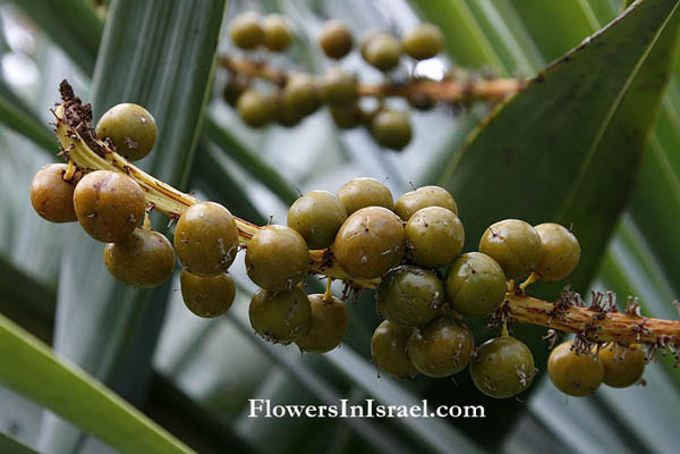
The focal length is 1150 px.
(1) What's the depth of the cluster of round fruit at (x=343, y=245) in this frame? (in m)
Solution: about 0.229 m
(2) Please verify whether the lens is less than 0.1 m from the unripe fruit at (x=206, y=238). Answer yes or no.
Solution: no
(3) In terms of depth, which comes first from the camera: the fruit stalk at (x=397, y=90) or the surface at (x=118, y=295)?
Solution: the surface at (x=118, y=295)
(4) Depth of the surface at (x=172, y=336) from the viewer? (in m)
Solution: about 0.430 m
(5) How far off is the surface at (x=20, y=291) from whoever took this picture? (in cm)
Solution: about 35.3 cm
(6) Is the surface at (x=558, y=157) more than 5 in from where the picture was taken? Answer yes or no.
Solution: yes
